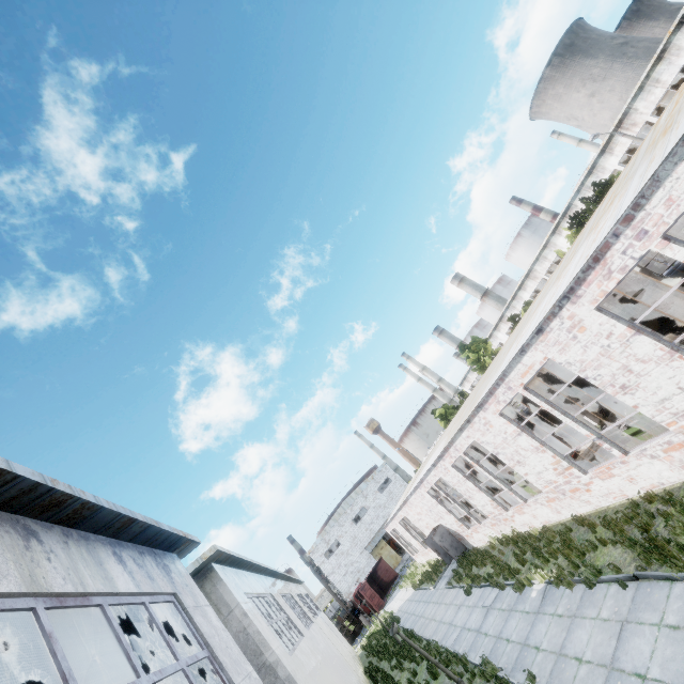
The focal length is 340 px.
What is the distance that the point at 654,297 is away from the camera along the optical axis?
955cm

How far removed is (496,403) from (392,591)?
125 feet

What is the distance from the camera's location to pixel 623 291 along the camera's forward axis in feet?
32.3

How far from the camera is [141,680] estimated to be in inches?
141

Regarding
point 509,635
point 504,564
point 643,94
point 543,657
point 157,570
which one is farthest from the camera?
point 643,94

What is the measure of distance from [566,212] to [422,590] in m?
39.9

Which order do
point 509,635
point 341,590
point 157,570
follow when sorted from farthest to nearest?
point 341,590 → point 509,635 → point 157,570

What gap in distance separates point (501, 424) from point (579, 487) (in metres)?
3.12

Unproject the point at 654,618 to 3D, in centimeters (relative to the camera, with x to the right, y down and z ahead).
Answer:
(631, 557, 690)

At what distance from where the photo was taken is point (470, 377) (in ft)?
214

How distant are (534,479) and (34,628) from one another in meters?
14.7

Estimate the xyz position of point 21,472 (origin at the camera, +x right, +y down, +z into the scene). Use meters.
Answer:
(-3.22, 1.32, 3.44)

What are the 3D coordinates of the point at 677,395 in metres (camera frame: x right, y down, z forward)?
(7.57, 1.22, 7.73)

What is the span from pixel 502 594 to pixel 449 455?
5664 millimetres

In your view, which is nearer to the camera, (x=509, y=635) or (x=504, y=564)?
(x=509, y=635)

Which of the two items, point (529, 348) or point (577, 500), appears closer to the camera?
point (529, 348)

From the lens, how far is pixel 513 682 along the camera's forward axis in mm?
9203

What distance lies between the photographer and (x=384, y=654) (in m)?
22.6

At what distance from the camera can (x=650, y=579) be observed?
766 cm

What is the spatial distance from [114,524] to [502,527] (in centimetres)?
1838

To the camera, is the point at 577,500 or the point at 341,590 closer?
the point at 577,500

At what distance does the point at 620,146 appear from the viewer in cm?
3136

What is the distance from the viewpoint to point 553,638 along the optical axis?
9234 millimetres
